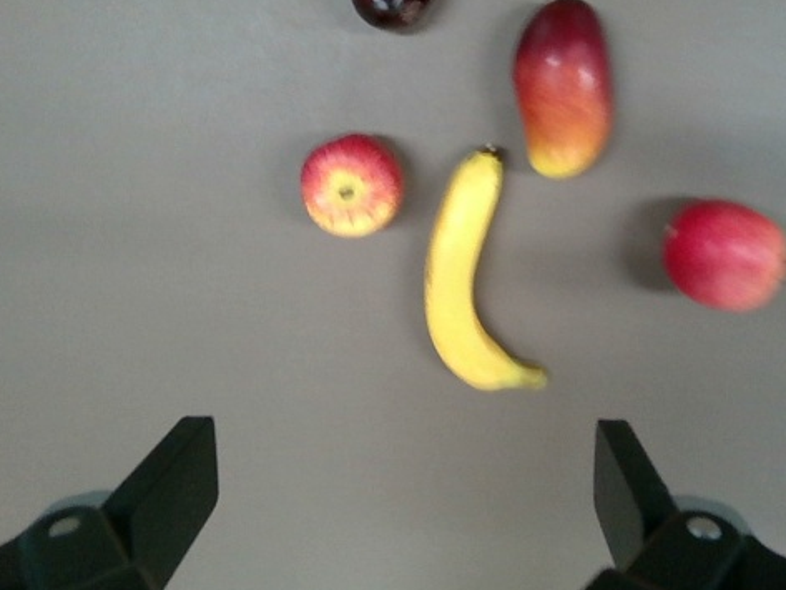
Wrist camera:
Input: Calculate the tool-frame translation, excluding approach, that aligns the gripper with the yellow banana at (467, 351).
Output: 2.6 cm right, 7.2 cm down
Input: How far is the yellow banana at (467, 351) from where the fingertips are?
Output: 32.5 cm
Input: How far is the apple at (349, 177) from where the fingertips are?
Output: 29.1 cm
